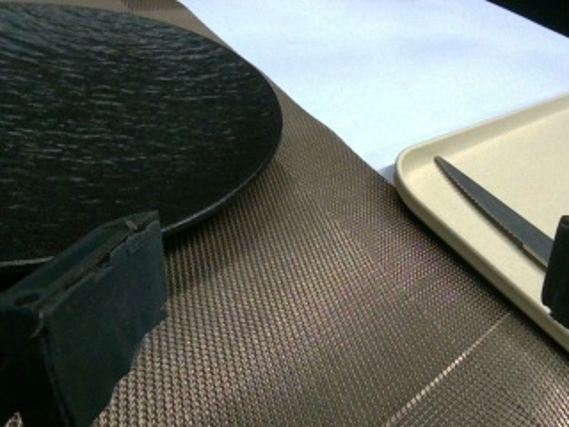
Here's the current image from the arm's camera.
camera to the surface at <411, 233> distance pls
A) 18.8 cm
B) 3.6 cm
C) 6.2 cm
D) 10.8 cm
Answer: A)
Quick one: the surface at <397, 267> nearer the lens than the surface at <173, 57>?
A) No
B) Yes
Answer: B)
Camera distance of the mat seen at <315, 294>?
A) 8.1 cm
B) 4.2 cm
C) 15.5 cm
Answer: C)
